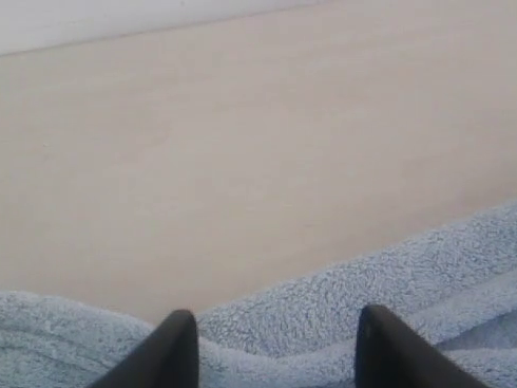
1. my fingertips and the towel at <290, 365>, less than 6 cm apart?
No
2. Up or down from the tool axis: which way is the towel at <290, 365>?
Down
